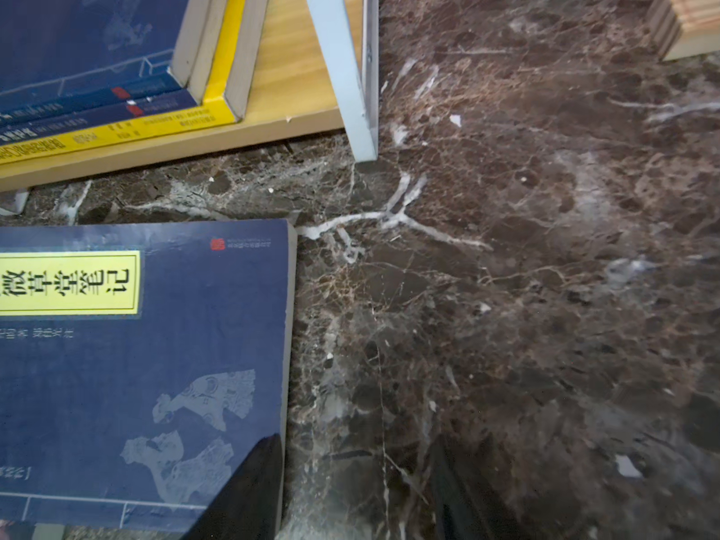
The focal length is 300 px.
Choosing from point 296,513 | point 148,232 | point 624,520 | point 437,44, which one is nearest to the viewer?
point 624,520

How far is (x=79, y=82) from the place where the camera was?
13.7 cm

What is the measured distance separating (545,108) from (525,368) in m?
0.121

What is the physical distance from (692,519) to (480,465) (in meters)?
0.065

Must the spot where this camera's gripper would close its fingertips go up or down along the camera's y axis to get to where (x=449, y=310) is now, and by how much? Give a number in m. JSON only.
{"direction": "up", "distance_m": 0.036}

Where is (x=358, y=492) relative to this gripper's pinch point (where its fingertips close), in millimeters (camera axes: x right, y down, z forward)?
(2, 32, 30)

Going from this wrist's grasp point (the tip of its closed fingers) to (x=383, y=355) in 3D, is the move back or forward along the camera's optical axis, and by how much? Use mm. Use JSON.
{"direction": "forward", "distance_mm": 45}

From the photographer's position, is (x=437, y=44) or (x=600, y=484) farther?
(x=437, y=44)

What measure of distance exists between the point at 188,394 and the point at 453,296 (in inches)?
5.06

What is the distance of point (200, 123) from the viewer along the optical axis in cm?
14.9

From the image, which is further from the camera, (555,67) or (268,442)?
(555,67)

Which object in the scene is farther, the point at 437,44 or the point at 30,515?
the point at 437,44

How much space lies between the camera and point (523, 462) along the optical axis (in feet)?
0.371

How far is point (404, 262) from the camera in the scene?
0.148m

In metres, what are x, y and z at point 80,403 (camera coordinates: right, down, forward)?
(-0.135, 0.060, 0.141)

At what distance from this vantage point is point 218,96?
0.447 feet

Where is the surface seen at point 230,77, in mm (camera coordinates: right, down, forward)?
(-59, -82, 141)

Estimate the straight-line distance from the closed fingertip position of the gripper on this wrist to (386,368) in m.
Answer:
0.047

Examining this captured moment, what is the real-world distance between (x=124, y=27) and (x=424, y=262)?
0.170m

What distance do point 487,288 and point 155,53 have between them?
6.66 inches

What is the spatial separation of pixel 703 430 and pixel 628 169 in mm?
99

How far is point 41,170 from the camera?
0.183 m

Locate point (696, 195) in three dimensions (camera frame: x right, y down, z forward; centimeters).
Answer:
(13.8, -2.9, 12.8)

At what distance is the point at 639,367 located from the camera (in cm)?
11.4

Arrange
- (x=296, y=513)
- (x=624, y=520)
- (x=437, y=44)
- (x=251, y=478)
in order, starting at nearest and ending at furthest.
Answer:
1. (x=251, y=478)
2. (x=624, y=520)
3. (x=296, y=513)
4. (x=437, y=44)

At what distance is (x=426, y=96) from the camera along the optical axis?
0.176 m

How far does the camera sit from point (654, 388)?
0.111 m
